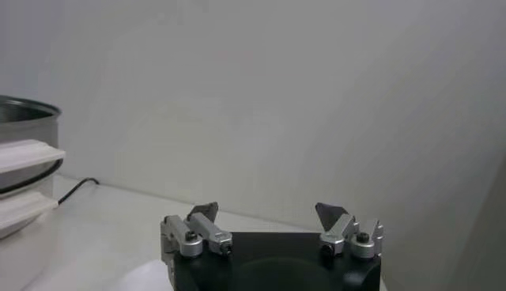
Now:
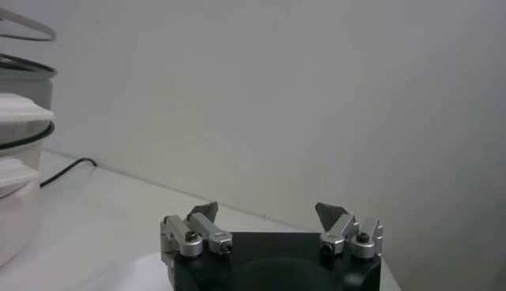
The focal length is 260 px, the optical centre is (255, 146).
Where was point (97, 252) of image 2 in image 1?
[109, 263]
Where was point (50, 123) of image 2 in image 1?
[61, 158]
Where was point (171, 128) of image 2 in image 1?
[165, 144]
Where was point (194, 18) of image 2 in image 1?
[177, 43]
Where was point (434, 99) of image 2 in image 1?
[398, 99]
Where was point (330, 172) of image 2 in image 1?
[312, 172]
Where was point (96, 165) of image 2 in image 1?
[98, 184]
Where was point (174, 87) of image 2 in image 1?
[164, 107]
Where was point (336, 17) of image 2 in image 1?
[304, 33]
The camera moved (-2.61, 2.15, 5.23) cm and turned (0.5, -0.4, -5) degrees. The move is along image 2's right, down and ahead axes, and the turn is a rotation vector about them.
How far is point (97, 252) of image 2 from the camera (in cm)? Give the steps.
Match in image 1: (109, 263)
Lens distortion: small
With the camera's turn undone = (109, 263) rotated by (-0.5, 0.4, 5) degrees = (101, 252)
Disparity in x = 101 - 97 = 4 px, too small to triangulate
Estimated depth ~ 34.8 cm
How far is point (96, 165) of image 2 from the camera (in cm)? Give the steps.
Match in image 1: (98, 184)
Lens distortion: small
With the camera's turn undone = (98, 184) rotated by (-0.5, 0.4, 5) degrees = (97, 172)
Disparity in y = 172 - 165 = 7 px, too small to triangulate
Estimated depth ~ 60.4 cm
